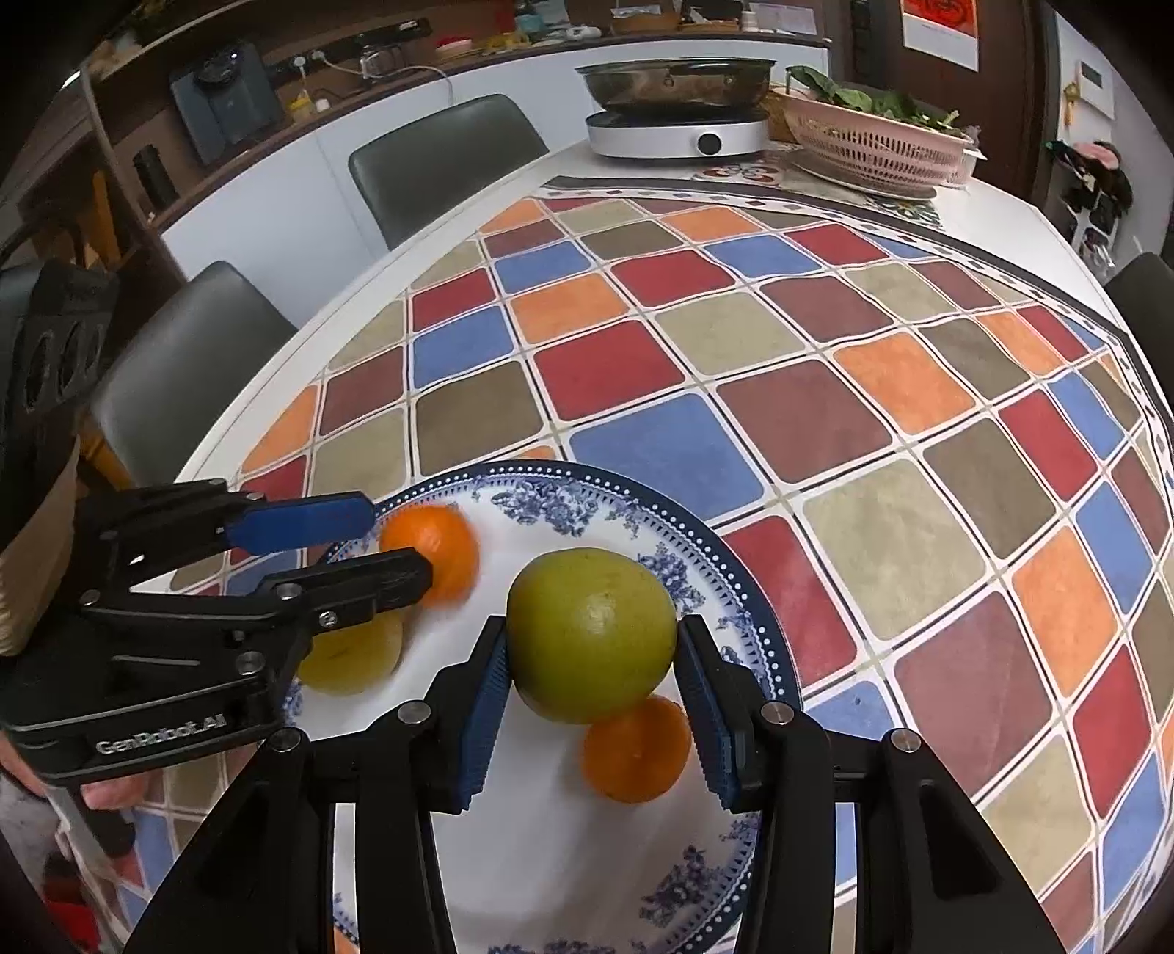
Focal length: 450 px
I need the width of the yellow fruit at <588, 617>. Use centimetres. 4.2
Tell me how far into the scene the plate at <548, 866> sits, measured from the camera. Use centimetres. 11.4
